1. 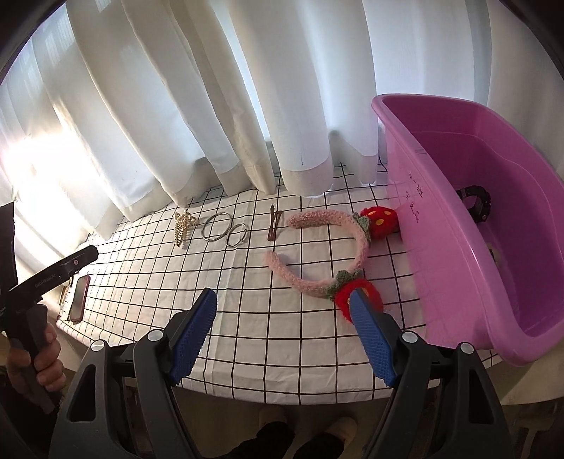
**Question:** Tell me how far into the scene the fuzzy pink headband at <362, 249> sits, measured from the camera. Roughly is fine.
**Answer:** I'd say 29 cm.

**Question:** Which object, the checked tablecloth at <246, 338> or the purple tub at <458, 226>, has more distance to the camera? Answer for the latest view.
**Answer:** The checked tablecloth, it's more distant.

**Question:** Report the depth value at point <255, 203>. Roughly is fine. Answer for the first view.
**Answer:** That's 44 cm.

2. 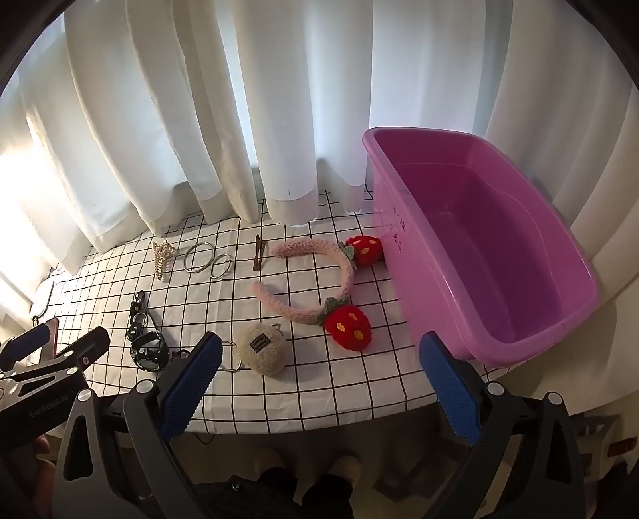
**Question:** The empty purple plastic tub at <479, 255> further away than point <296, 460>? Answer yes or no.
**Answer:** no

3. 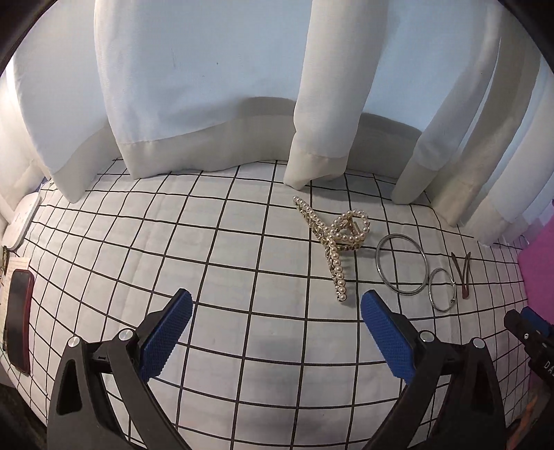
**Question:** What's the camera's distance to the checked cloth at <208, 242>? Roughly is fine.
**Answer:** About 20 cm from the camera.

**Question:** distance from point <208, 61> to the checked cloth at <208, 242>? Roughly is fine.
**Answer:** Close to 18 cm.

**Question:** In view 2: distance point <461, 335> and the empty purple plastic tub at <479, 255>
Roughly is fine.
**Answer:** Best guess: 32 cm.

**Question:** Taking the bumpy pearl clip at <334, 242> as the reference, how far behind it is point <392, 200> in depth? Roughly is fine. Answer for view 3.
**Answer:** Depth difference is 7 cm.

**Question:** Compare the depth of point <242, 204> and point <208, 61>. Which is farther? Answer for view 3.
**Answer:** Point <242, 204> is further away.

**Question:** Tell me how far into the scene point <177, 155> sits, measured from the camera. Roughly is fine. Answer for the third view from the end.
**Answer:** 41 cm from the camera.

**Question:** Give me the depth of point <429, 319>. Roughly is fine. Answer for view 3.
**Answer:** Maybe 16 cm.

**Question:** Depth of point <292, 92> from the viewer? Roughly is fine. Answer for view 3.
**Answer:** Point <292, 92> sits about 20 cm away.

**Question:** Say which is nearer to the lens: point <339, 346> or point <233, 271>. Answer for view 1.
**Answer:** Point <339, 346>, it seems.

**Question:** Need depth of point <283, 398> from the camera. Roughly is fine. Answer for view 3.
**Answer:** It's 13 cm away.

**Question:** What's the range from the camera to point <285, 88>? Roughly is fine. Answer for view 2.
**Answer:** It's about 26 cm away.

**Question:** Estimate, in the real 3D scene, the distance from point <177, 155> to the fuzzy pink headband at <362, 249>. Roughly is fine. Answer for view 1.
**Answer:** Estimated: 41 cm.

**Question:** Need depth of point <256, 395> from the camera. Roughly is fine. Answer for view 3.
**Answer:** I'd say 13 cm.

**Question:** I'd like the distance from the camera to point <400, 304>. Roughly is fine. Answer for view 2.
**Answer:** Looks like 36 cm.

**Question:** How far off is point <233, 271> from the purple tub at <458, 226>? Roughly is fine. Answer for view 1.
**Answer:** I'd say 32 cm.

